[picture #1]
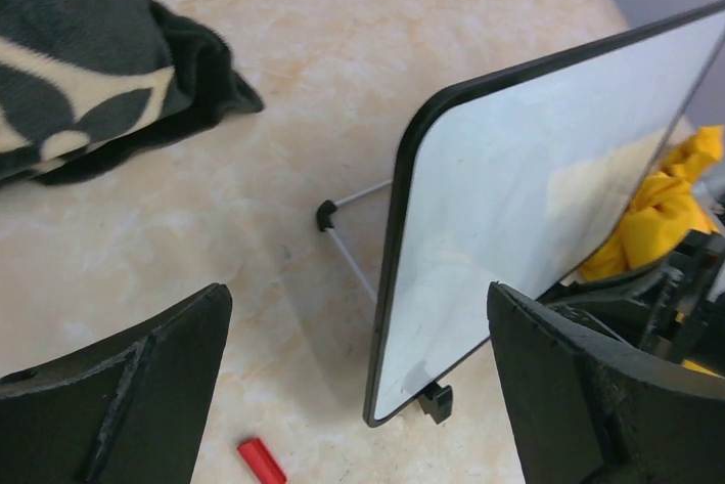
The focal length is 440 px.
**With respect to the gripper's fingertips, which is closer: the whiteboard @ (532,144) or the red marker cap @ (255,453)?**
whiteboard

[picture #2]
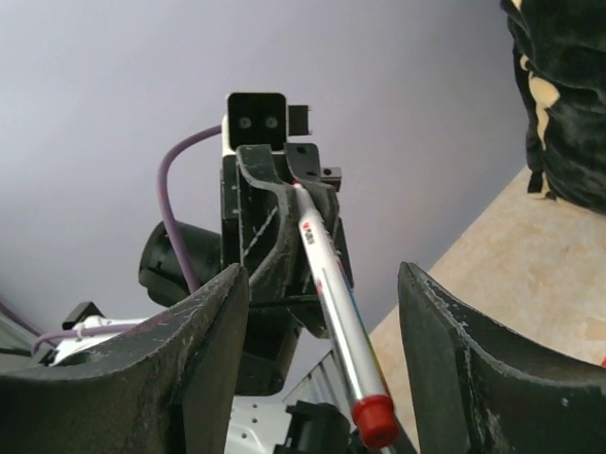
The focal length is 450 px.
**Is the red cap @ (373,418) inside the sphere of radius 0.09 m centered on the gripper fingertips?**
Yes.

